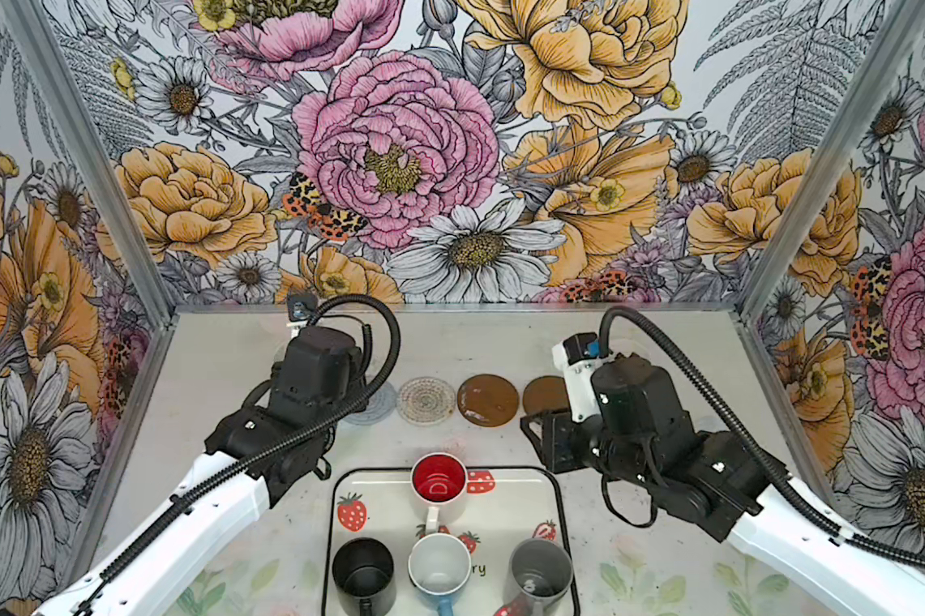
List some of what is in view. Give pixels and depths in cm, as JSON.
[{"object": "scratched dark wooden round coaster", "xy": [486, 399], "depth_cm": 109.9}, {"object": "multicolour woven round coaster", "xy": [424, 401], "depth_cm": 109.4}, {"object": "blue handled white mug", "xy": [440, 563], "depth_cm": 86.0}, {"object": "red inside white mug", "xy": [438, 478], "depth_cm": 95.7}, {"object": "black mug", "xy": [366, 569], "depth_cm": 87.9}]
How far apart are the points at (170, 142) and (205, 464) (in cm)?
70.7
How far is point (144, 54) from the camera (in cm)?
90.6
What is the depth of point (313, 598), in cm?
86.7
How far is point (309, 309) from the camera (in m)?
0.68
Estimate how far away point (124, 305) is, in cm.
115.3
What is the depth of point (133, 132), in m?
1.00
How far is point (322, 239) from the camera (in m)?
1.17
